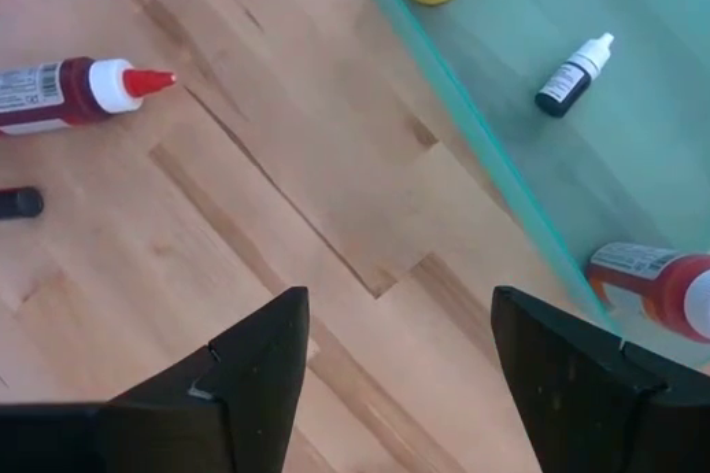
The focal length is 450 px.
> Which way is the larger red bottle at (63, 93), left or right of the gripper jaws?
left
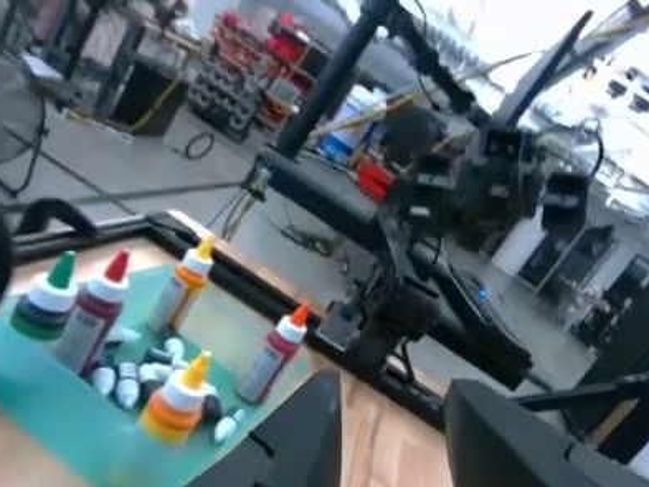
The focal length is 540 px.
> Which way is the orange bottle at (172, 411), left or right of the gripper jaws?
left
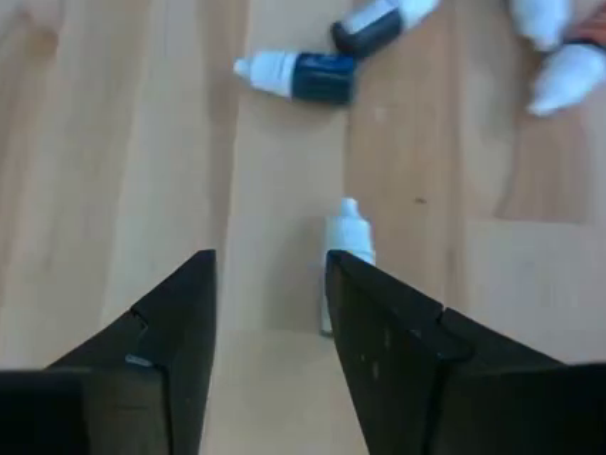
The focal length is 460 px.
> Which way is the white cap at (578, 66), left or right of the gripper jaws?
right
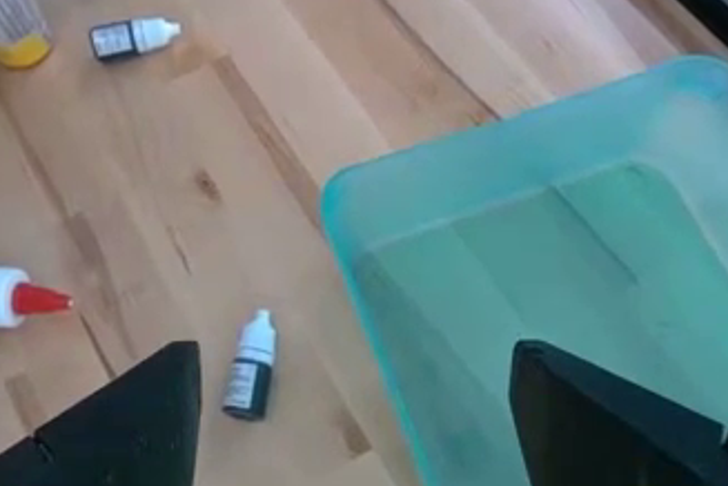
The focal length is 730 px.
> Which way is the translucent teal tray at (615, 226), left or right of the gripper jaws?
right
